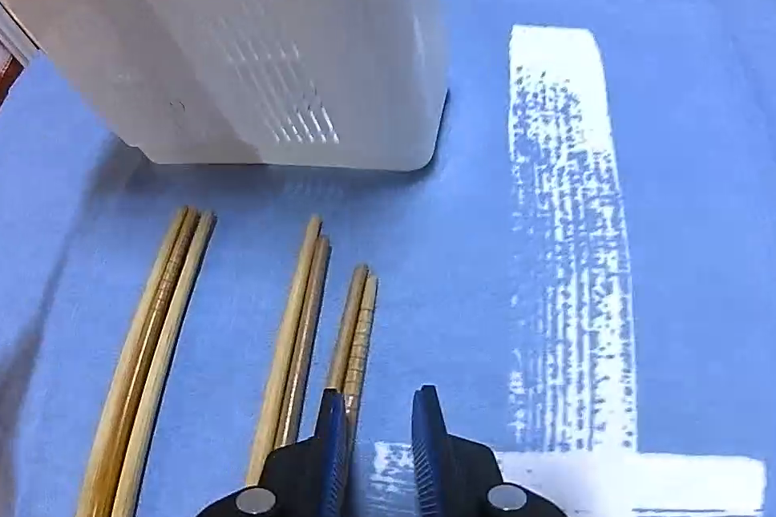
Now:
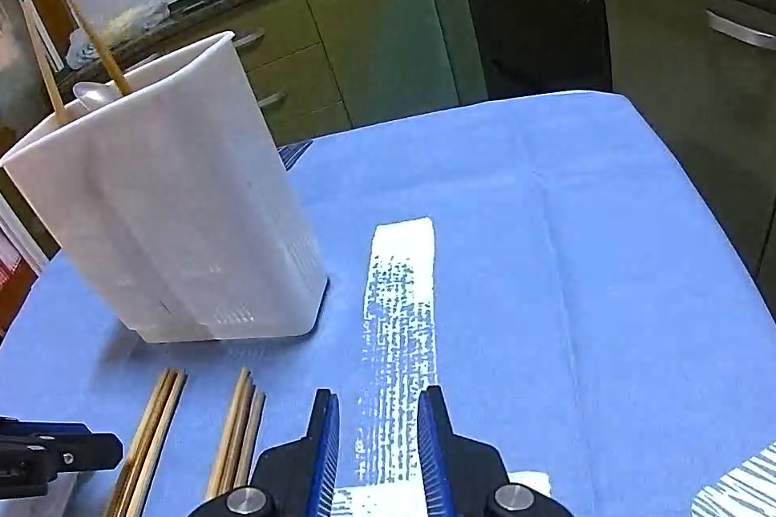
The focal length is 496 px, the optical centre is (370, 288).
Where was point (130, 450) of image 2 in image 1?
[130, 335]
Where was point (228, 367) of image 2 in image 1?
[286, 210]
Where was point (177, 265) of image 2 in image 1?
[219, 45]
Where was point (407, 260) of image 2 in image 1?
[567, 83]
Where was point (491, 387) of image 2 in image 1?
[705, 314]
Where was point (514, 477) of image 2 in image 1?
[726, 462]
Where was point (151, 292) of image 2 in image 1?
[167, 90]
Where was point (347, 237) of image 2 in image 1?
[469, 33]
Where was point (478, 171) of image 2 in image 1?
out of view
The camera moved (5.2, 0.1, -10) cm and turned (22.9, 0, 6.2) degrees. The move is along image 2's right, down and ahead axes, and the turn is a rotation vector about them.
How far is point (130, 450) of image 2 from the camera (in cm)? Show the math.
Match in image 1: (130, 335)
Lens distortion: too large to triangulate
Estimated depth ≈ 24.4 cm
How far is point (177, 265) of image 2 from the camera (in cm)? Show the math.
Match in image 1: (219, 45)
Lens distortion: too large to triangulate
Estimated depth ≈ 24.3 cm
